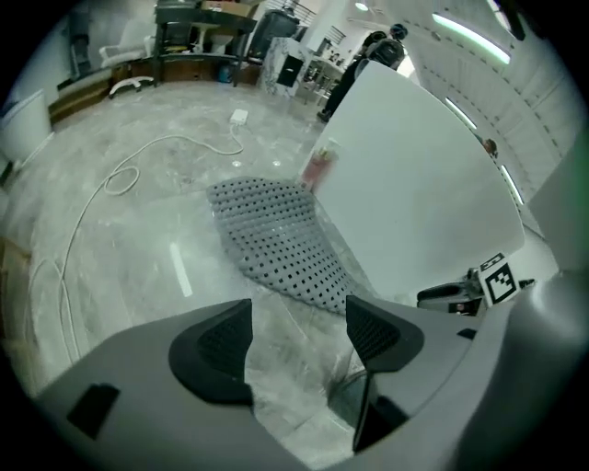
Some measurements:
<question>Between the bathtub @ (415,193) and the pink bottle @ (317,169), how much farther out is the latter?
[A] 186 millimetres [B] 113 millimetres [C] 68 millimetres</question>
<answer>[A]</answer>
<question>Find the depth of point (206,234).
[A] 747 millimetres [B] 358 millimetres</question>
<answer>[B]</answer>
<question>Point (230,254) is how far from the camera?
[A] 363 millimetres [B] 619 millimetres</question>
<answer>[A]</answer>
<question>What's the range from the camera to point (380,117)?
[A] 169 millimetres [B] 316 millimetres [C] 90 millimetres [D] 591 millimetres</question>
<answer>[B]</answer>
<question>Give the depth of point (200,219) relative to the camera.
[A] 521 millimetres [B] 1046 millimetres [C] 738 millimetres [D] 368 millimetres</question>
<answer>[D]</answer>
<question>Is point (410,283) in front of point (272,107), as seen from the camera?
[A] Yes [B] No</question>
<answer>[A]</answer>
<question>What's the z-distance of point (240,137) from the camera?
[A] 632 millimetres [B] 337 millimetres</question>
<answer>[A]</answer>
